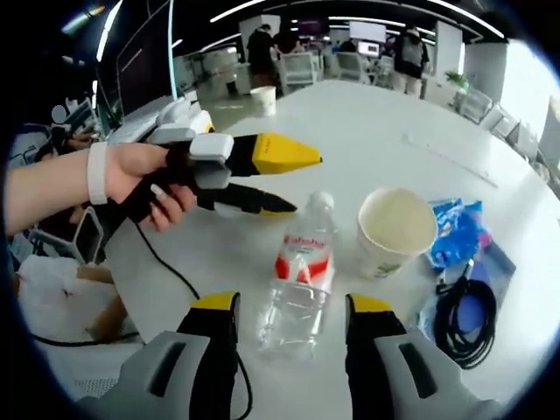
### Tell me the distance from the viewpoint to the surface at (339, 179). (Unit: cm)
approx. 27.8 centimeters

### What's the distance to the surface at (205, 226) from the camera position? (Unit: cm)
approx. 24.9 centimeters

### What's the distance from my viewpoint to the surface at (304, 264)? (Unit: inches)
approx. 5.6 inches

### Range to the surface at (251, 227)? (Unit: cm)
approx. 23.9 centimeters

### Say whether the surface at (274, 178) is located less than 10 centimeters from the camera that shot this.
no

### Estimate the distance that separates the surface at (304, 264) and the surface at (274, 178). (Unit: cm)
approx. 18.4 centimeters

